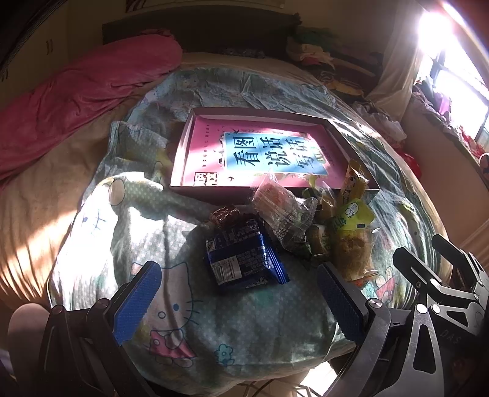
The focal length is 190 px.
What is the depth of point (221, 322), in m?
0.158
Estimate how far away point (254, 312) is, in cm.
16.6
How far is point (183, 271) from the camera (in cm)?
17.5
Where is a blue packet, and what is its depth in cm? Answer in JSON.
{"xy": [241, 256], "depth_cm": 16.5}
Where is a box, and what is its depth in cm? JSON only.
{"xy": [226, 151], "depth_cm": 29.8}
